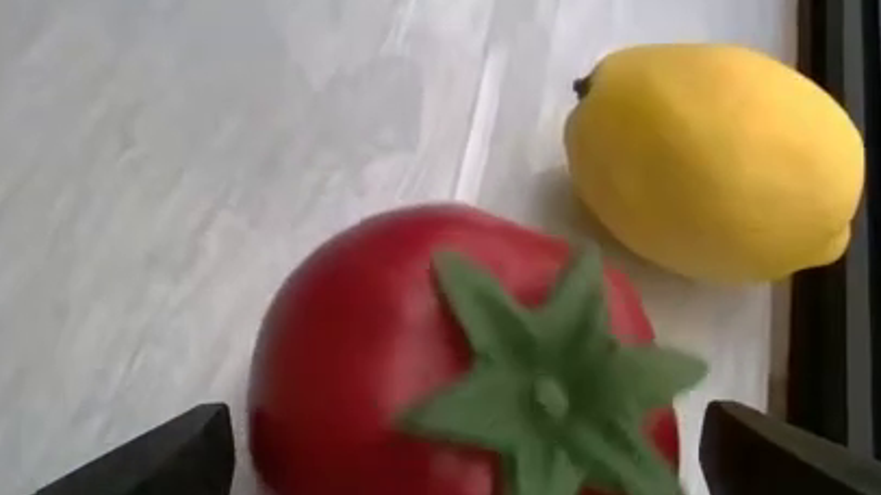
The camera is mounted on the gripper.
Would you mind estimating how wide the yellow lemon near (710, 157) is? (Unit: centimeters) 6.4
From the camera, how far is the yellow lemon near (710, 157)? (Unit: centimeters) 14.9
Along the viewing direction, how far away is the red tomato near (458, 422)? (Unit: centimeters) 9.4
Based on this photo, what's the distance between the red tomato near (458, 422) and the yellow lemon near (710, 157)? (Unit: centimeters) 9.3
